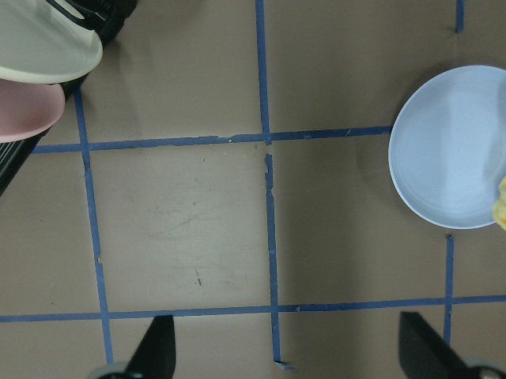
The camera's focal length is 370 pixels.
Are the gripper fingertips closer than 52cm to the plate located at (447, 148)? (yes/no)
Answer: yes
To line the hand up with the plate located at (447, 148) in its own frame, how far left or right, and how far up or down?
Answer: right 23.3cm, up 7.7cm
